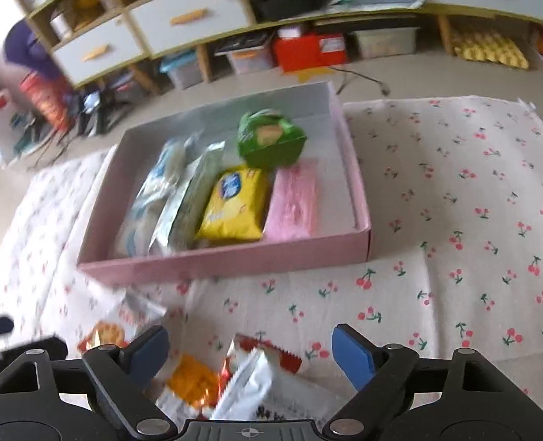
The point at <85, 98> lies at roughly 111.1 centimetres from the camera.
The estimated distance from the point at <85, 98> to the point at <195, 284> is 121.2 centimetres.
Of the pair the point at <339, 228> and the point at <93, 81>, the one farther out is the point at <93, 81>.
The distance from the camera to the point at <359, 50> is 97.4 centimetres.
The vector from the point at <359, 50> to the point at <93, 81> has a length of 102.4 centimetres.
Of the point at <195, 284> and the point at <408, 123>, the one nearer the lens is the point at <195, 284>.
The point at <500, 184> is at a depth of 25.5 centimetres.
